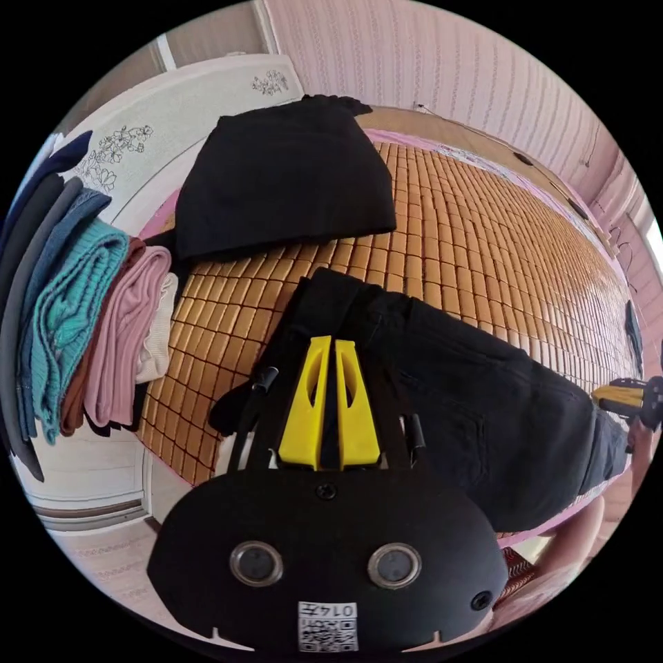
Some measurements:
Which is closer to the camera if you compare the surface at x=467, y=228 and the surface at x=478, y=371? Answer: the surface at x=478, y=371
Which is closer to the camera if you compare the surface at x=231, y=209 and the surface at x=235, y=313? Answer: the surface at x=231, y=209
Which is closer to the camera if you compare the surface at x=225, y=367 and the surface at x=378, y=239? Answer: the surface at x=225, y=367
i need the depth for the surface at x=373, y=283 Answer: 21.9 cm
I'm wondering how far the surface at x=235, y=313 is from the surface at x=231, y=209. Answer: 12.2 cm
